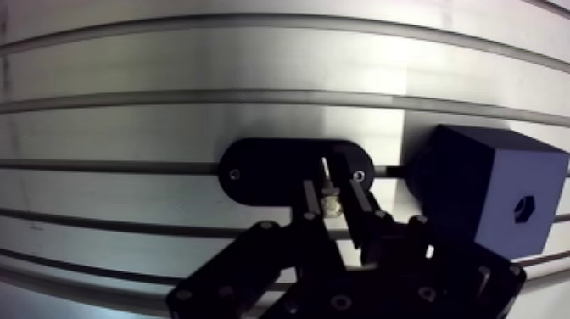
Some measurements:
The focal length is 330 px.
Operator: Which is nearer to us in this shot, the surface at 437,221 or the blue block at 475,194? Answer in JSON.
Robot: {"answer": "blue block at 475,194"}
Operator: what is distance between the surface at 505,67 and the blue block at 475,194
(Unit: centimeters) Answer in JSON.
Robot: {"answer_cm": 11.6}
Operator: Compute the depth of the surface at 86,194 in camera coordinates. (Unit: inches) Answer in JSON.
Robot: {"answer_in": 9.0}
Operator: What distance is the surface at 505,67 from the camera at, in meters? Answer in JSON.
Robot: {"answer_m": 0.197}
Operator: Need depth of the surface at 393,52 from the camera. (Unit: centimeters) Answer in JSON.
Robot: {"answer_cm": 19.7}
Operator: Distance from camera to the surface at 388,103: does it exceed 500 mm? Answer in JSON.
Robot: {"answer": false}
